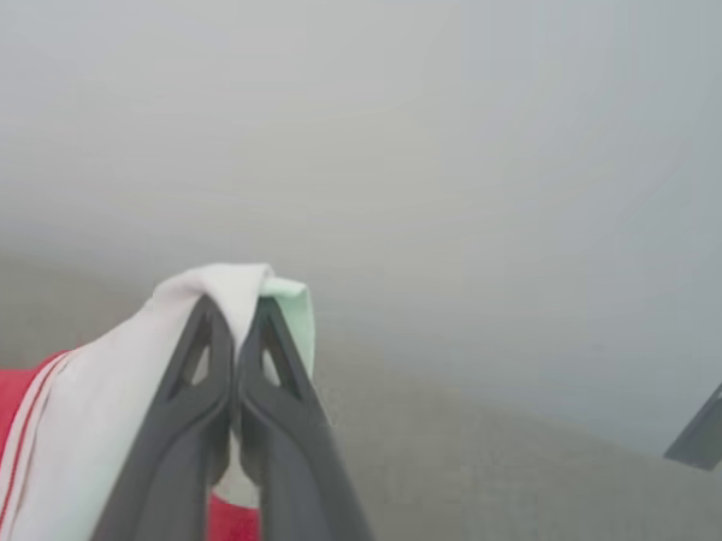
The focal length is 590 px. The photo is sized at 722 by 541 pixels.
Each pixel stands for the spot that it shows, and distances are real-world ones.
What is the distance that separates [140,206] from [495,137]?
1.289ft

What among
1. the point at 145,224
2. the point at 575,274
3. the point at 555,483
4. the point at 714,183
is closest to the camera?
the point at 555,483

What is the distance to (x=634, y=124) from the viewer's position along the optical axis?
0.490 m

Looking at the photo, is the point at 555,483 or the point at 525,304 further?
the point at 525,304

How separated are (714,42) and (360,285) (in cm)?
37.1

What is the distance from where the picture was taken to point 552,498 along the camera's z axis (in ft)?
1.458

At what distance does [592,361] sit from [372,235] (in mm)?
250

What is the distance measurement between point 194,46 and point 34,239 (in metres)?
0.419

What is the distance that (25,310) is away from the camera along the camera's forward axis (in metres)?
0.476

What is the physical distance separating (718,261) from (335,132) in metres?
0.331

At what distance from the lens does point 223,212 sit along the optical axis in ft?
2.096

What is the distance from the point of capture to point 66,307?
0.489m

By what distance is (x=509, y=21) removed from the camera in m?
0.452

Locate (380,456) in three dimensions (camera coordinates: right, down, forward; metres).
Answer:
(0.011, 0.126, 0.439)

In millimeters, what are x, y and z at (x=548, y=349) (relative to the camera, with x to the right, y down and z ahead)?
(183, 77, 668)

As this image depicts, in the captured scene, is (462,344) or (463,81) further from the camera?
(462,344)

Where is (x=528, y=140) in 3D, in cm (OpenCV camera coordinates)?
(13.3, -10.7, 51.5)

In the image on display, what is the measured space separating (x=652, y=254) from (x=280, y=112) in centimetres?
33.9

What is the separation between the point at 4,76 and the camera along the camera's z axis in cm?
57.6

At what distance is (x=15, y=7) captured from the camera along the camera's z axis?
0.511 meters

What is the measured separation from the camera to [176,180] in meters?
0.624

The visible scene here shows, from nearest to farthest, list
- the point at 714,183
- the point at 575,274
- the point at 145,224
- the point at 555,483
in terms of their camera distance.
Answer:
the point at 555,483 → the point at 714,183 → the point at 575,274 → the point at 145,224

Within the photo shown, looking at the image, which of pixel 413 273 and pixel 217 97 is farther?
pixel 413 273
